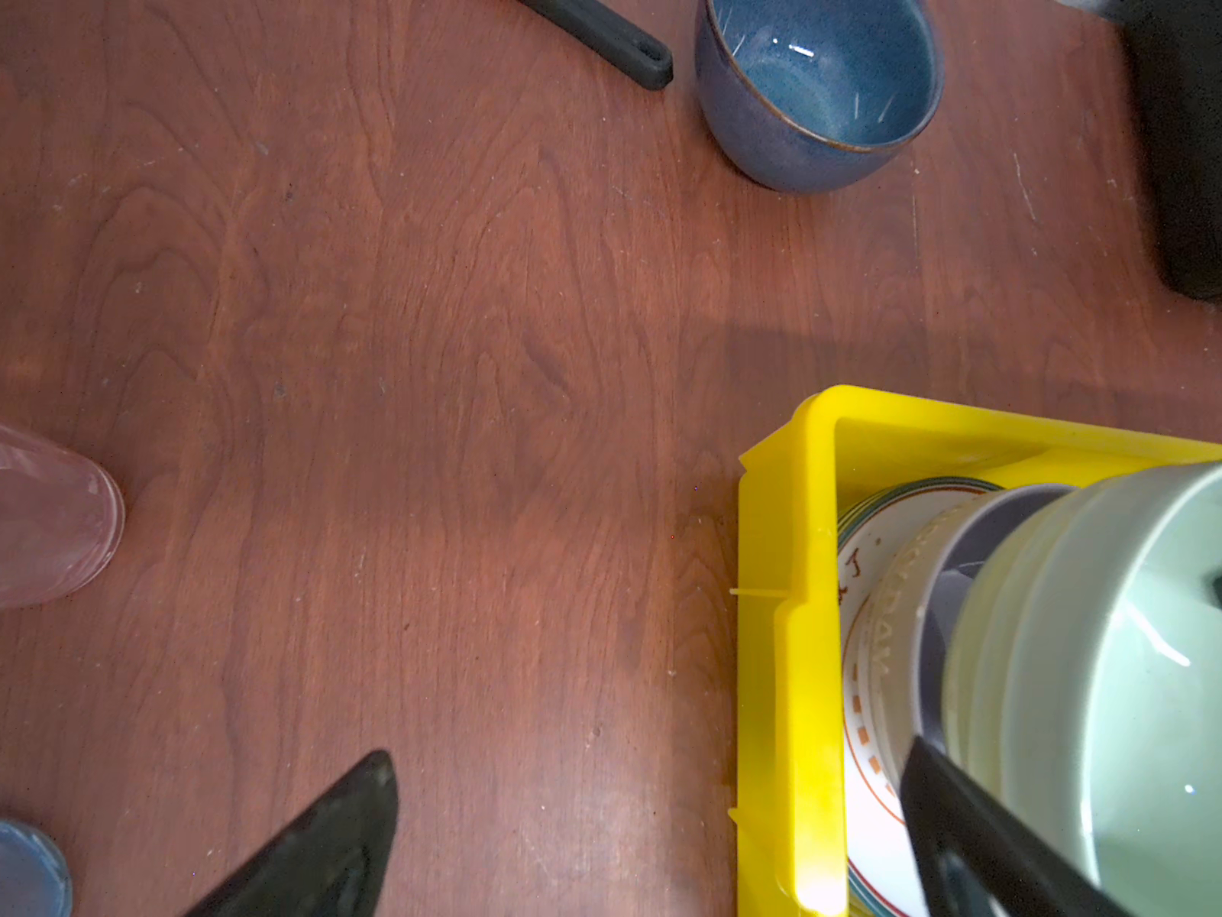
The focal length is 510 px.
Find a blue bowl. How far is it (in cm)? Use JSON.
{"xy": [820, 78], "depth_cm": 33.8}
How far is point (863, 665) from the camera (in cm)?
21.2
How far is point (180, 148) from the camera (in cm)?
24.6
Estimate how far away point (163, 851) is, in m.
0.20
